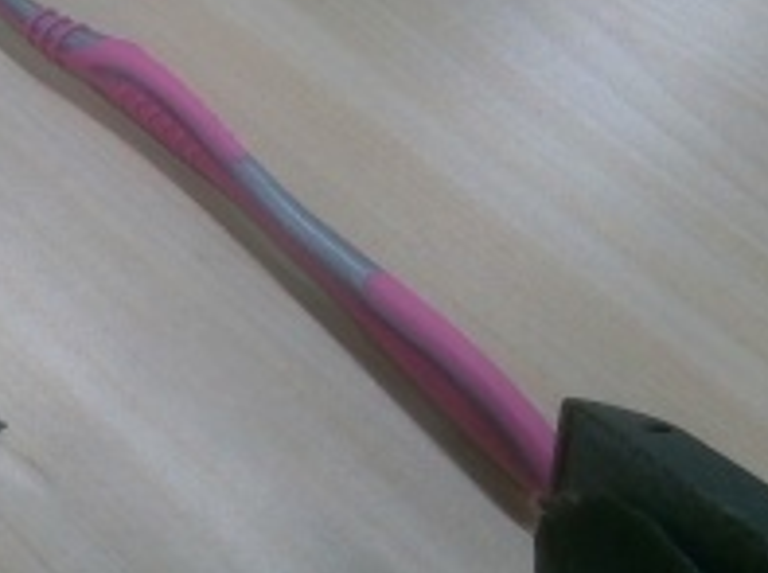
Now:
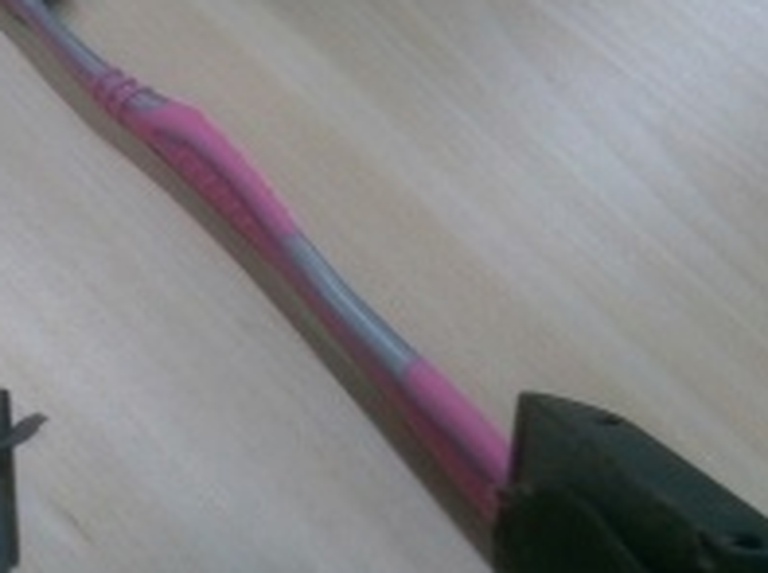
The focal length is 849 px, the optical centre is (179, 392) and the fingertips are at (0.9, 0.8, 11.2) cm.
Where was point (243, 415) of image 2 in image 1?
[206, 347]
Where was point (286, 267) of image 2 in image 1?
[239, 194]
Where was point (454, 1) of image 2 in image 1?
out of view
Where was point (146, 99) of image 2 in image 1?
[82, 36]
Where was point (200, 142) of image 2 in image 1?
[140, 73]
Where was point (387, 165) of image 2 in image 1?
[339, 87]
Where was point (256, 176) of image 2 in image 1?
[199, 102]
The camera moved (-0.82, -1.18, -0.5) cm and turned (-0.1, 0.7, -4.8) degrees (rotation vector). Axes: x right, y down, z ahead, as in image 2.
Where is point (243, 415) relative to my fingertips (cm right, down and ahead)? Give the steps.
In image 1: (206, 347)
Lens distortion: small
With the camera's turn undone = (206, 347) rotated by (0.1, -0.7, 4.8) degrees = (199, 348)
Shift in y = 348 - 415 = -67 px
Pixels from centre = 348 - 392 = -44 px
Depth = (focal length * move down - pixels from centre * move ahead) / shift = (849 * (-1.18) - (-44) * (-0.5)) / (-67) = (-1001.82 - 22) / (-67) = -1023.82 / (-67) = 15.3 cm
Right of the camera = (x - centre x) * depth / focal length = (243 - 179) * 15.3 / 849 = 1.2 cm
Down from the camera = (y - centre y) * depth / focal length = (415 - 392) * 15.3 / 849 = 0.4 cm
Offset = (right, down, depth) - fingertips = (1.2, 0.4, 15.3) - (0.9, 0.8, 11.2) = (0.3, -0.4, 4.1) cm
Between the fingers? no
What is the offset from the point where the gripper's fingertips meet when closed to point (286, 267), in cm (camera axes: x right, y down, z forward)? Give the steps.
In image 1: (239, 194)
Lens distortion: small
With the camera's turn undone = (239, 194) rotated by (0.1, -0.7, 4.8) degrees = (245, 198)
Shift in y = 198 - 267 = -69 px
Pixels from centre = 198 - 392 = -194 px
Depth = (focal length * move down - pixels from centre * move ahead) / shift = (849 * (-1.18) - (-194) * (-0.5)) / (-69) = (-1001.82 - 97) / (-69) = -1098.82 / (-69) = 15.9 cm
Right of the camera = (x - centre x) * depth / focal length = (286 - 179) * 15.9 / 849 = 2.0 cm
Down from the camera = (y - centre y) * depth / focal length = (267 - 392) * 15.9 / 849 = -2.3 cm
Offset = (right, down, depth) - fingertips = (2.0, -2.3, 15.9) - (0.9, 0.8, 11.2) = (1.1, -3.1, 4.7) cm
Between the fingers? no
